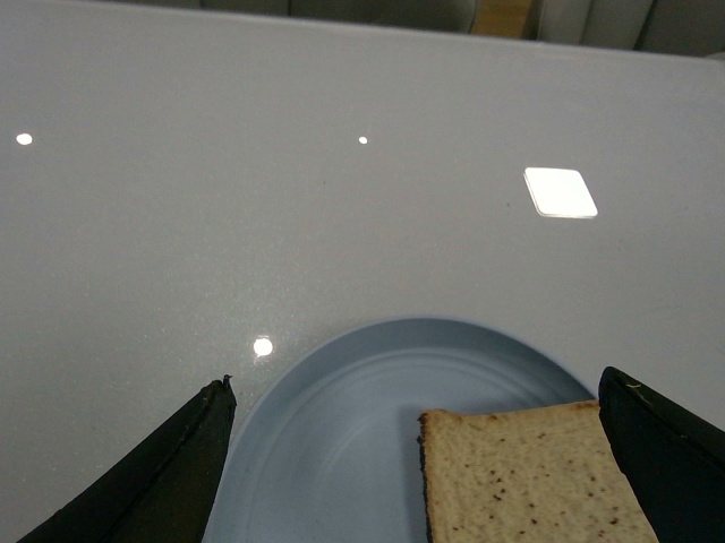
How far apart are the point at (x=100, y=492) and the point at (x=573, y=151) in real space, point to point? 42.2 centimeters
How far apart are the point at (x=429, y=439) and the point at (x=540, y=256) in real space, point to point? 16.8 centimeters
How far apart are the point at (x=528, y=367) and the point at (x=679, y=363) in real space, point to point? 11.3 centimeters
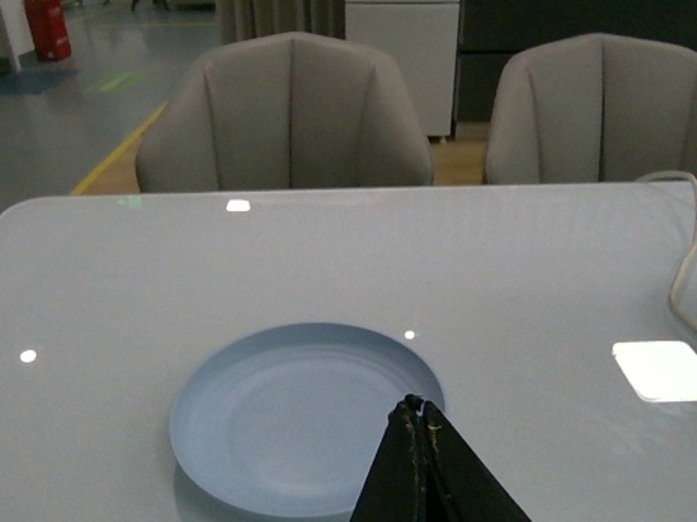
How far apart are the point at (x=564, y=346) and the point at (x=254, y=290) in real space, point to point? 30.7 centimeters
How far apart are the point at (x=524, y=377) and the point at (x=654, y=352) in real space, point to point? 12.4 centimeters
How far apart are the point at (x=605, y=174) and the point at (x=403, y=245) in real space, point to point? 52.3 centimeters
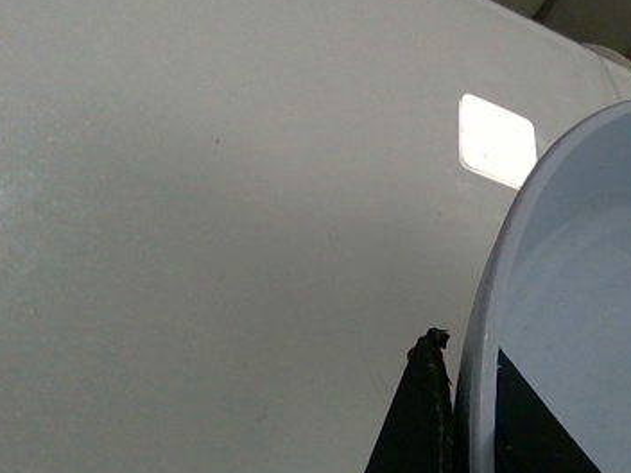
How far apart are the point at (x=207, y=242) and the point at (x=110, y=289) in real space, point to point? 5.9 centimeters
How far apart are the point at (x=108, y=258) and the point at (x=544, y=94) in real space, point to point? 41.7 centimeters
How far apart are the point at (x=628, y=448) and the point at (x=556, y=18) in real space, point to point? 80.8 centimeters
